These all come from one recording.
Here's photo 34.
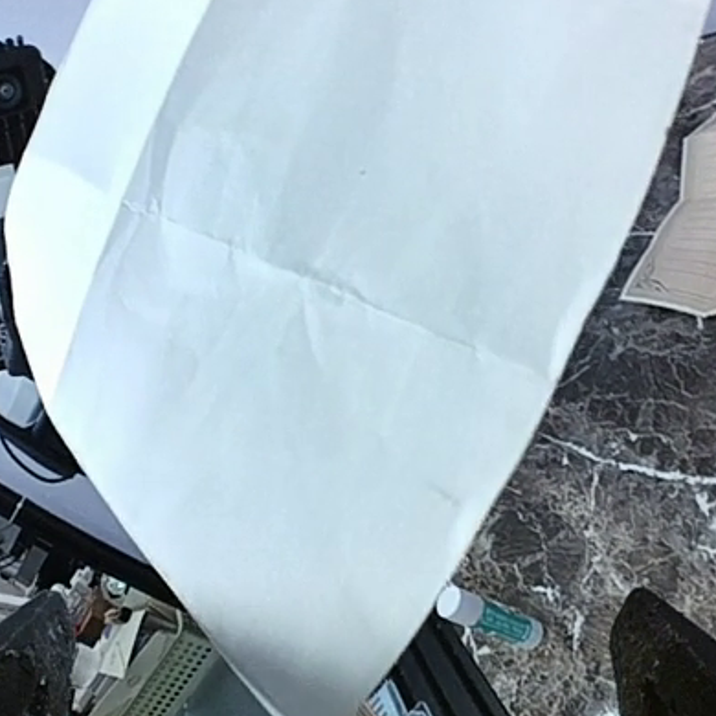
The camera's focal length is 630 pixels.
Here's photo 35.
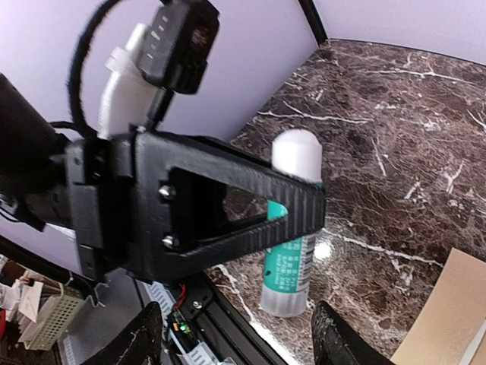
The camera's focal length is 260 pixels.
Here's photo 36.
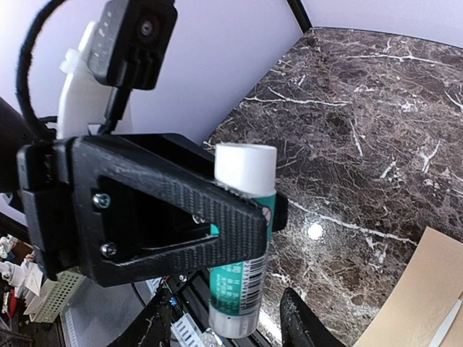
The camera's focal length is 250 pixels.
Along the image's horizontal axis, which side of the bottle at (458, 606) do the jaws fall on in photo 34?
left
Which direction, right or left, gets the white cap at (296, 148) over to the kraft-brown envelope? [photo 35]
right
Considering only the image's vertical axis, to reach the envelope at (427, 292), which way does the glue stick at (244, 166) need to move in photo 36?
down
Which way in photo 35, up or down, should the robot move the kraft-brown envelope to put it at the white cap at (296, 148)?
up
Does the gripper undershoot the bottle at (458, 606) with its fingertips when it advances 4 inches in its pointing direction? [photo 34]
yes
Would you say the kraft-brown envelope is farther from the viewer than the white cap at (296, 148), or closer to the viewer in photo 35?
farther
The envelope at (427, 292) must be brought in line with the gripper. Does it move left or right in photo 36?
left
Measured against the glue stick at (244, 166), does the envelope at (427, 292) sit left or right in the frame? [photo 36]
right
